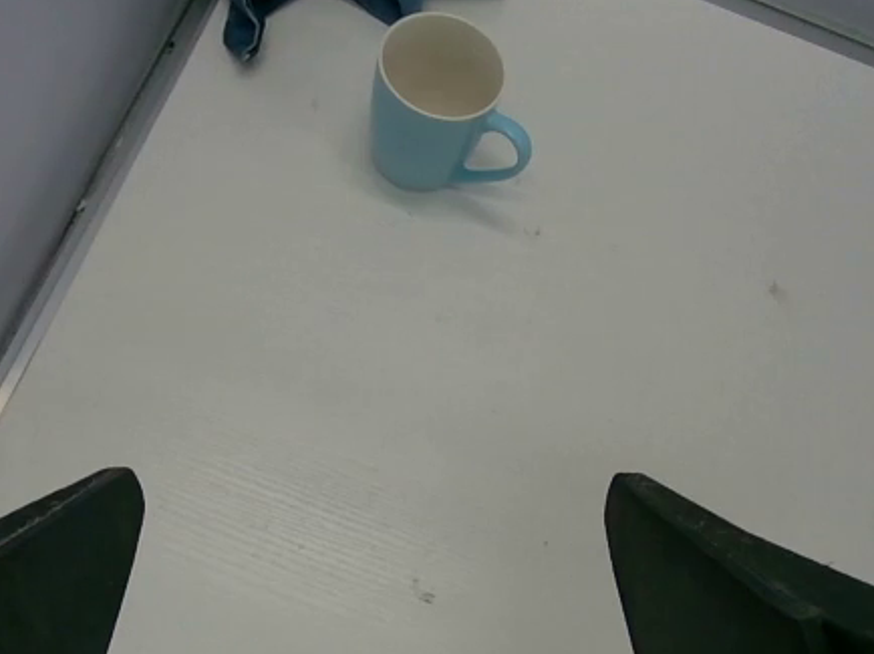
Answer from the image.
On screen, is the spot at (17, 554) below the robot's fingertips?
Yes.
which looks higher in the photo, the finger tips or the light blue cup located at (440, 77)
The light blue cup located at (440, 77) is higher in the photo.
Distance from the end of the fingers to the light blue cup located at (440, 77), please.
The fingertips are 17.1in from the light blue cup located at (440, 77).
